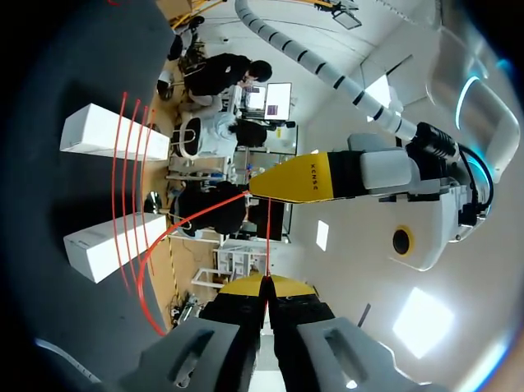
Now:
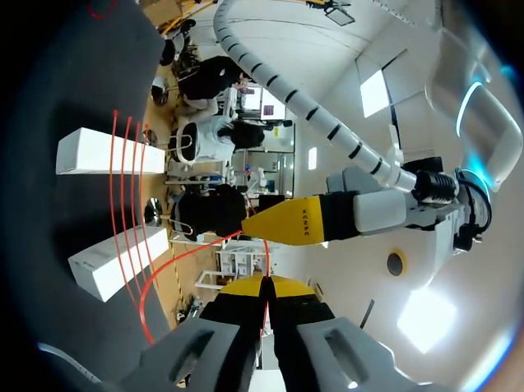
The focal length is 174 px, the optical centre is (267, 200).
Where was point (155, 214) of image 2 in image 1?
[155, 207]
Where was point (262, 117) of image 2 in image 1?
[266, 116]
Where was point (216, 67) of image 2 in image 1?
[222, 64]
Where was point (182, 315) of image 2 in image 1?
[176, 312]
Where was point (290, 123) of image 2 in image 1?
[293, 124]
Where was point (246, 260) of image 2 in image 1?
[243, 259]
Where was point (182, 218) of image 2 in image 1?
[181, 212]
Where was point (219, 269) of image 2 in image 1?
[215, 268]
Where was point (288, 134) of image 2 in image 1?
[290, 135]
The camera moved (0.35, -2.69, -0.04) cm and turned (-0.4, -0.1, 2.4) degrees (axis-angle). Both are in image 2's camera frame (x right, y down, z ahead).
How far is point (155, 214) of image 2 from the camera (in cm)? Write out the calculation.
Match in image 1: (155, 207)
Lens distortion: too large to triangulate
Depth ≈ 157.1 cm
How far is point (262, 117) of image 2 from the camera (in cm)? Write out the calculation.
Match in image 1: (266, 116)
Lens distortion: too large to triangulate
Depth ≈ 224.5 cm
